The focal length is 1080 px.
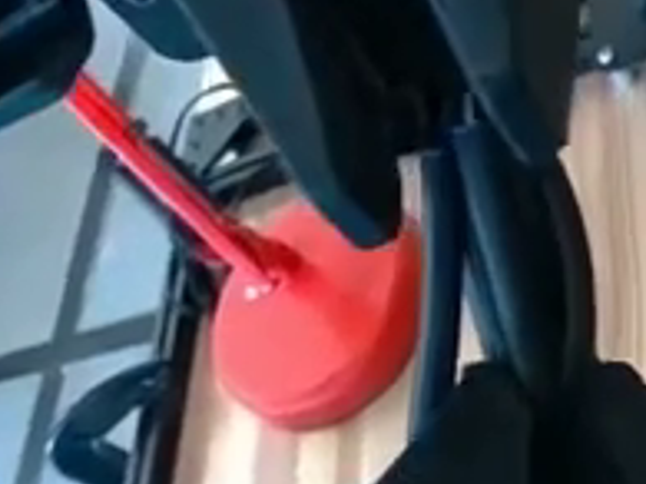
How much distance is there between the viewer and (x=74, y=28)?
0.587ft

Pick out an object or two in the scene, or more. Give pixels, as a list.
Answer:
- thin cord (518, 273)

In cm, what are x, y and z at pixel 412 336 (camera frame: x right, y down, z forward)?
(5.2, 5.3, 60.3)

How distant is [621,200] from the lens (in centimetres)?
56.5

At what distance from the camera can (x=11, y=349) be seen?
265.5cm

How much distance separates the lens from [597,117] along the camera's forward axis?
1.986 ft

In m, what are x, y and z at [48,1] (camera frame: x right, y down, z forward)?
(-0.043, -0.038, 0.179)

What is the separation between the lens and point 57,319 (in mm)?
2601

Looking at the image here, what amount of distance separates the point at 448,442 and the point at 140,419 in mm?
629

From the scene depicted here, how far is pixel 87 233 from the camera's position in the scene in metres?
2.71

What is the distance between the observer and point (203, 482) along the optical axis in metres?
0.66

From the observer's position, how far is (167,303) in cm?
73.1
